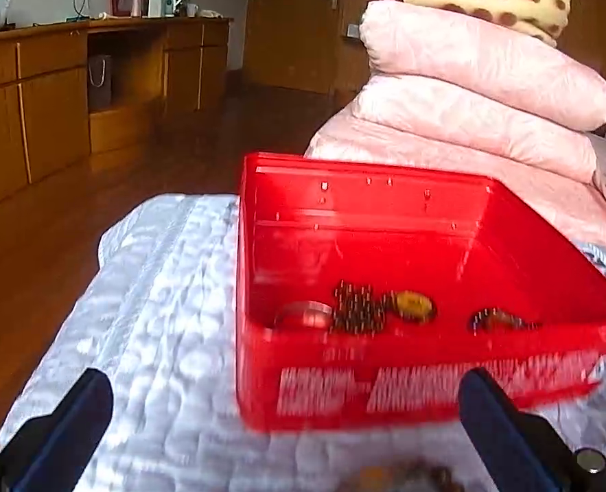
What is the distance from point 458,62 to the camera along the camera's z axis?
841mm

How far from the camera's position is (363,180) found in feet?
1.241

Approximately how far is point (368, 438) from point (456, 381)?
54 millimetres

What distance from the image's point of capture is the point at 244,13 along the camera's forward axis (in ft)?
12.020

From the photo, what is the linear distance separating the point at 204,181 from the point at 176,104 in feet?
2.626

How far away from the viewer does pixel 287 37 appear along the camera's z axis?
3.686 m

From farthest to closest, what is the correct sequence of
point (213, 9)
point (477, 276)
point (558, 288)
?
point (213, 9)
point (477, 276)
point (558, 288)

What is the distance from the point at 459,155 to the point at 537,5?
17.91 inches

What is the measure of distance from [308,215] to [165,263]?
140 millimetres

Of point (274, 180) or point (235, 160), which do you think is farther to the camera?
point (235, 160)

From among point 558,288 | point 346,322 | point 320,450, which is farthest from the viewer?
point 558,288

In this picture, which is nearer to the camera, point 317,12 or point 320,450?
point 320,450

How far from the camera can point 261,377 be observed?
0.176m

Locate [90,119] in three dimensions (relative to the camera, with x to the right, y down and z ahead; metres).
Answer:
(-0.918, -0.562, 1.619)

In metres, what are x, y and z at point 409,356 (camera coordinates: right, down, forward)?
(0.047, 0.048, 0.177)

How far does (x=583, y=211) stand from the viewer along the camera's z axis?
75.9 centimetres

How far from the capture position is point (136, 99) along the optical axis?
1958mm

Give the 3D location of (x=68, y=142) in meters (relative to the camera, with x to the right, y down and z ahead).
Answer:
(-0.964, -0.437, 1.522)

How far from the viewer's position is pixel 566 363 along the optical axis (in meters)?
0.202

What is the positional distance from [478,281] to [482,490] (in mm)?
204

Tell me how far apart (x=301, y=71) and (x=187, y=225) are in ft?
12.474

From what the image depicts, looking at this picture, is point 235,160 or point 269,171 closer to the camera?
point 269,171

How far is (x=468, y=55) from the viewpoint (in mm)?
828
